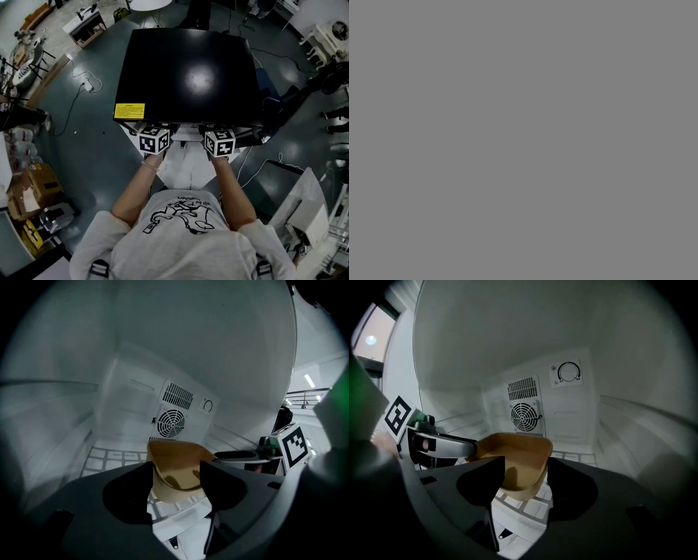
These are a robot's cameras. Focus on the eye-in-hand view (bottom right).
Operator: The fan grille at (x=525, y=416) farther than the point at (x=575, y=396) by? No need to be exact.
Robot: 2 inches
Operator: Relative to the point at (x=515, y=454), how far back does the point at (x=567, y=424) sit? No need to be exact.
Robot: 1 inch
Operator: Could you work out the distance between the fan grille at (x=525, y=416) and the point at (x=515, y=454)? No need to be exact.
Robot: 4 inches
Operator: Please compute the straight-line distance between the point at (x=567, y=424) and the point at (x=562, y=453). No need to be exact.
Robot: 3 inches
Operator: Tell me the distance from the viewpoint to the point at (x=452, y=418). No need to be exact.
Robot: 8 inches
